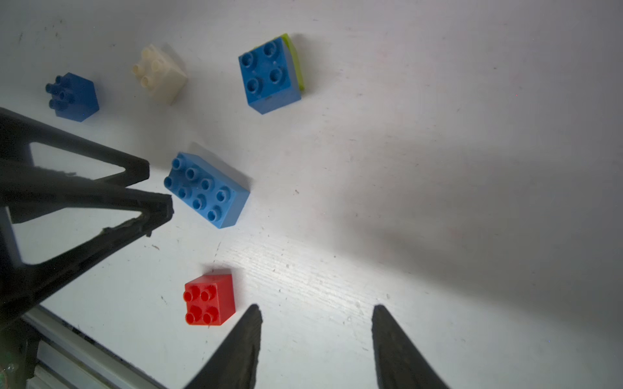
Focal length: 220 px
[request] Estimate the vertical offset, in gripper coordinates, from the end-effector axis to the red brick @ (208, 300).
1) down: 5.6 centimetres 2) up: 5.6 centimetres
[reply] 1
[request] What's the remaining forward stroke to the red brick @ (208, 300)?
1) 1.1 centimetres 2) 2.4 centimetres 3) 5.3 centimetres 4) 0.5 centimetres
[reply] 3
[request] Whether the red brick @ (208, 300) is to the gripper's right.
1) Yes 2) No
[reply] 2
